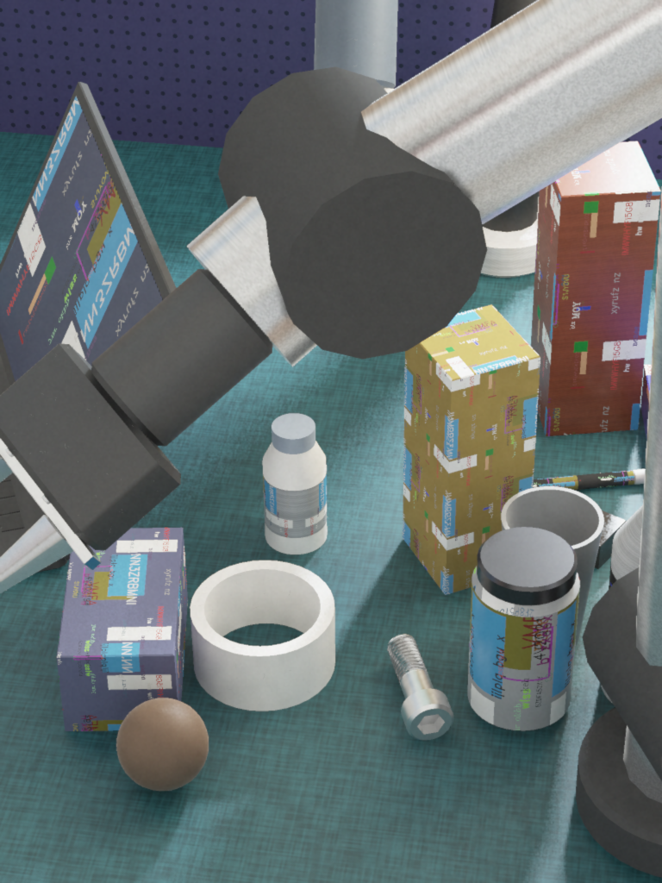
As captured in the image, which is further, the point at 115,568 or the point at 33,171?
the point at 33,171

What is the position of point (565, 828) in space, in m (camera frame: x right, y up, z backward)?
(0.142, -0.235, -1.294)

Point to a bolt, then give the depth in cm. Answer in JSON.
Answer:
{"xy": [419, 691], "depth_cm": 134.7}

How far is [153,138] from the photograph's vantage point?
1.979 meters

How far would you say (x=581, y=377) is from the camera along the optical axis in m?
1.581

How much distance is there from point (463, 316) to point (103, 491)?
0.476 meters

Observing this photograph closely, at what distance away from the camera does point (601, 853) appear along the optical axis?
50.32 inches

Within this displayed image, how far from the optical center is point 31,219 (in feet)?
5.527

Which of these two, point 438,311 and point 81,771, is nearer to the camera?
point 438,311

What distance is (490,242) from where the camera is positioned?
1771 mm

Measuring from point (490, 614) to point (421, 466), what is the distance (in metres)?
0.170

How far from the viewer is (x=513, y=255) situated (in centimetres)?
177.3

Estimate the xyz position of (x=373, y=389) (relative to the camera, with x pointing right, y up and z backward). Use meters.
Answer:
(0.033, 0.041, -1.663)

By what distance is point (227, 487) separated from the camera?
1566 mm

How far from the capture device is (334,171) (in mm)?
969

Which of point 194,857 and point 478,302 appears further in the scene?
point 478,302

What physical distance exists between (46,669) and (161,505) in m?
0.185

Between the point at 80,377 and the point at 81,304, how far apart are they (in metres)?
0.534
